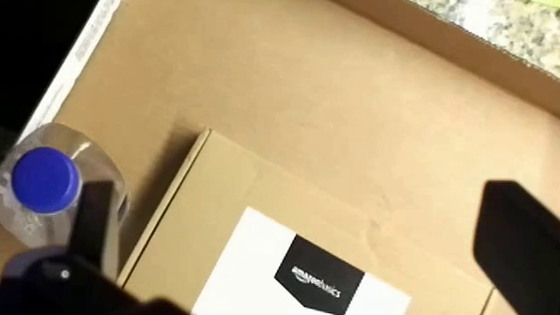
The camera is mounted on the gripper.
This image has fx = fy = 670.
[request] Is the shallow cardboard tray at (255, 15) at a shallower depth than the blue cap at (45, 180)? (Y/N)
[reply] N.
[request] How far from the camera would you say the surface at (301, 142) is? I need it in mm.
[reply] 505 mm.
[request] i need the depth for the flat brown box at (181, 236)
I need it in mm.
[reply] It's roughly 449 mm from the lens.
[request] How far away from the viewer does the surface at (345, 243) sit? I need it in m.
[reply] Looks like 0.473 m.
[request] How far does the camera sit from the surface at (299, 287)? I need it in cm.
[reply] Around 46.2 cm.
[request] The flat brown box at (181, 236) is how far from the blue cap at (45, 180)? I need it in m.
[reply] The distance is about 0.170 m.
